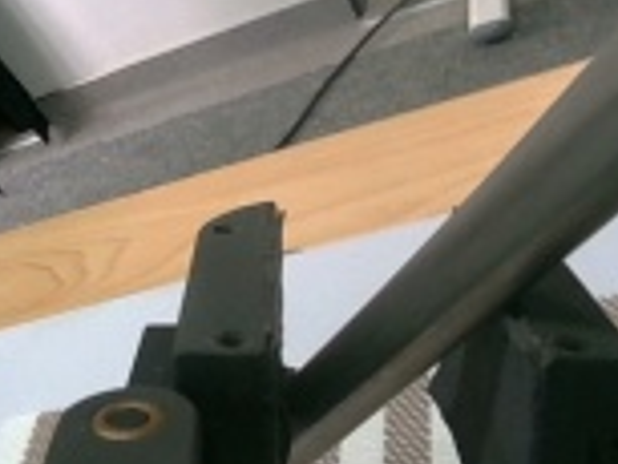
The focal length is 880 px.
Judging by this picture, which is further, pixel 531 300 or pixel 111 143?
pixel 111 143

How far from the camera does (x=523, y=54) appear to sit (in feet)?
4.698

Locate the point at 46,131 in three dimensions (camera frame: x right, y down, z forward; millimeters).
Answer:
(-611, -235, 2025)

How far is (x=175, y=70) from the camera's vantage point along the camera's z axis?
1.879 m

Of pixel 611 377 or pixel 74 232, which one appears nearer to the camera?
pixel 611 377

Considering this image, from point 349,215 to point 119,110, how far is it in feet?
5.642

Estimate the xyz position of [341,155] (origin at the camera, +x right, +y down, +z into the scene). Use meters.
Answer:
(0.012, -0.029, 0.333)

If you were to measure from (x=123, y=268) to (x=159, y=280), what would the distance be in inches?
0.94

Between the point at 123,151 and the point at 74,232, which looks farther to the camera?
the point at 123,151

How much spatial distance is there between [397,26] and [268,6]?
277mm

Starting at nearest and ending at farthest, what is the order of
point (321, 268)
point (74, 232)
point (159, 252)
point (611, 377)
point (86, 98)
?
point (611, 377), point (321, 268), point (159, 252), point (74, 232), point (86, 98)

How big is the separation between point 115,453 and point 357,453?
0.146 m

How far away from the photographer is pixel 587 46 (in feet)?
4.497

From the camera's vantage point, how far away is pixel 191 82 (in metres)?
1.871

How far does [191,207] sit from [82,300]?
56 mm

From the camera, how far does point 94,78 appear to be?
1938 mm

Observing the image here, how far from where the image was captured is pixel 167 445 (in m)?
0.070

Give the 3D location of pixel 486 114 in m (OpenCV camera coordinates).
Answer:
(0.062, -0.041, 0.311)

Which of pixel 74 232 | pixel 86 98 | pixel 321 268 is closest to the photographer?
pixel 321 268

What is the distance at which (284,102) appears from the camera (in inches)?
65.35

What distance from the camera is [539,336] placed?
7.9 cm

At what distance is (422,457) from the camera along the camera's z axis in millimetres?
199

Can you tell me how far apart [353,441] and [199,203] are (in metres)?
0.164
